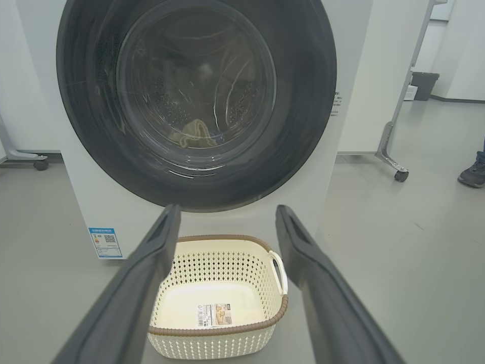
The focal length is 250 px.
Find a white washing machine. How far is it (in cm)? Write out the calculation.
Pixel: (188, 82)
Edges: (54, 129), (341, 129)
Size in the image = 341 − 54 = 287 px
Actual size ≈ 57.9 cm
Distance from the camera = focal length × actual size ÷ size in the image = 250 × 57.9 ÷ 287 = 50.4 cm
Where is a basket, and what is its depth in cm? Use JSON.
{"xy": [221, 300], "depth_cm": 60.4}
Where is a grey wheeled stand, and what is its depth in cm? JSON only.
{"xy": [15, 155], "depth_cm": 122.5}
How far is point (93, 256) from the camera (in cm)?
73.7
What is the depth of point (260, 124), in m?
0.51
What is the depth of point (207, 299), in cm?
60.6
